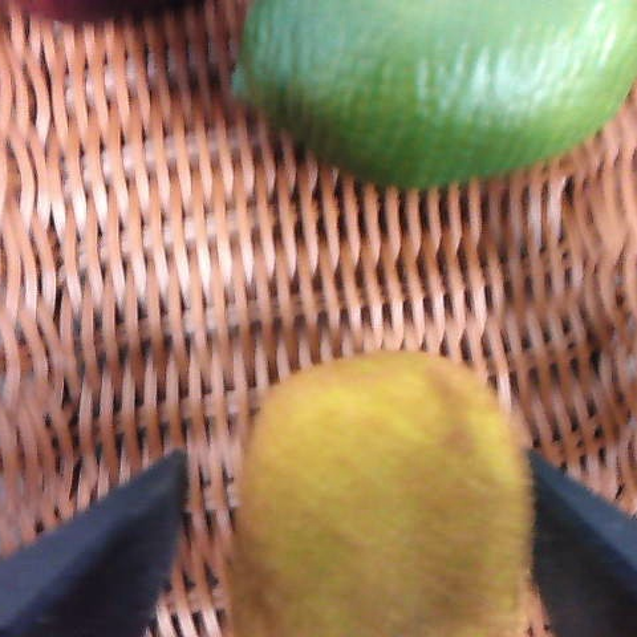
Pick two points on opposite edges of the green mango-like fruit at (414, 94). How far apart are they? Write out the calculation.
Physical size ≈ 7.9 cm
Endpoints: (235, 94), (627, 94)
Size in the image = 627 - 235 = 392 px
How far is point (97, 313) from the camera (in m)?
0.15
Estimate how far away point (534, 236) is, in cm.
15.2
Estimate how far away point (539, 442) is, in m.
0.15
